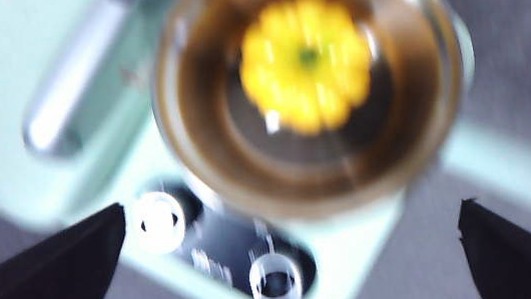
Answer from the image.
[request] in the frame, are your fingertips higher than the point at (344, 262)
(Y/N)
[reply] Y
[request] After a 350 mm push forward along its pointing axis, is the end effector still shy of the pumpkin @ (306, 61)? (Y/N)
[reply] N
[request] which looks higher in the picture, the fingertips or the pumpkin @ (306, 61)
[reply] the pumpkin @ (306, 61)
